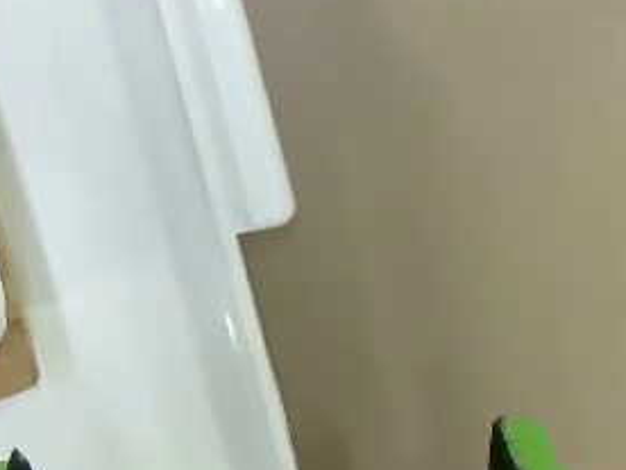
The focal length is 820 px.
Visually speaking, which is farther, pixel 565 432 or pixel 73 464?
pixel 565 432

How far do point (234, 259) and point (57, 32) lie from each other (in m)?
0.072

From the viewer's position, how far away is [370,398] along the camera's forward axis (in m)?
0.235

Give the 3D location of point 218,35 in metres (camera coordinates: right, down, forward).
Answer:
(-0.021, -0.045, 0.181)

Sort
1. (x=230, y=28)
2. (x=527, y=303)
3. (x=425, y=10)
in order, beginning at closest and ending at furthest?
1. (x=230, y=28)
2. (x=425, y=10)
3. (x=527, y=303)

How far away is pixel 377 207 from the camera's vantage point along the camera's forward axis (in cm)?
22.2

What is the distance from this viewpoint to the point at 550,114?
0.723 ft

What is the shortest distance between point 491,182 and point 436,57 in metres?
0.037

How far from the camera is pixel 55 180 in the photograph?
8.01 inches

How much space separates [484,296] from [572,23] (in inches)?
3.14

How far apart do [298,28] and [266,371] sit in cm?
8.9

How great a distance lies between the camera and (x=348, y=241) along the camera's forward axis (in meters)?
0.223

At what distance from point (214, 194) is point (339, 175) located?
42 millimetres

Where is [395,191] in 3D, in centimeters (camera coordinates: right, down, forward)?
(2.2, -1.1, 22.1)

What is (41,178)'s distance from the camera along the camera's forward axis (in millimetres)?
203

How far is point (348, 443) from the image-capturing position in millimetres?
238

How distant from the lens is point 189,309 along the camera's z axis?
214 mm

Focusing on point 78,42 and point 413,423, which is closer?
point 78,42

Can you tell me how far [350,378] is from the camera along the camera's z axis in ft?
0.765

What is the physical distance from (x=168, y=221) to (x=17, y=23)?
2.51 inches

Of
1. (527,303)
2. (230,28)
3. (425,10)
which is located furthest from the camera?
(527,303)

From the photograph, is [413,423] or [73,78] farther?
[413,423]

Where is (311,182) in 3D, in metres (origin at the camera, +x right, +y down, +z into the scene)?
(0.000, -0.014, 0.218)
